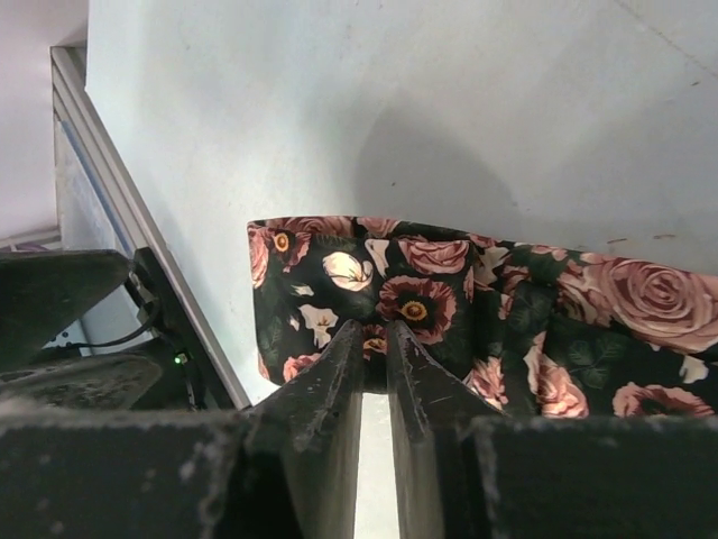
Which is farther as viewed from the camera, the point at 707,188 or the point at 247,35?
the point at 247,35

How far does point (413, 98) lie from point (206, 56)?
0.141 meters

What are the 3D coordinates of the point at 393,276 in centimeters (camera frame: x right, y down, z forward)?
(1.0, 0.2, 14.5)

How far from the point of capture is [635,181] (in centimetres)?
11.6

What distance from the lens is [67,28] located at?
43.2 cm

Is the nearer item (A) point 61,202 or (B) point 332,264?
(B) point 332,264

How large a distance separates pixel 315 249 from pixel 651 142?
95 mm

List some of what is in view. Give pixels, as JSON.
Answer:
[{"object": "tie", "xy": [591, 303]}]

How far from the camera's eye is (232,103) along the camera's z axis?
0.242m

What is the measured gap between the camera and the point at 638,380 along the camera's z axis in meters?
0.117

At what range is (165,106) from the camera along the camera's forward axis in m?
0.301

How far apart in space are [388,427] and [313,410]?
0.492ft

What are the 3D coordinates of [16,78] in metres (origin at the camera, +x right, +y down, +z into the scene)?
(-0.316, -0.177, 0.452)

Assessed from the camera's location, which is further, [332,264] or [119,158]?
[119,158]

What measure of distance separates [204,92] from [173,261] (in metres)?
0.149

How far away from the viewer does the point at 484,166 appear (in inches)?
5.76

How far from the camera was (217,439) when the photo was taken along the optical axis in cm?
4.0

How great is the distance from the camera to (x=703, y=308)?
0.103 meters
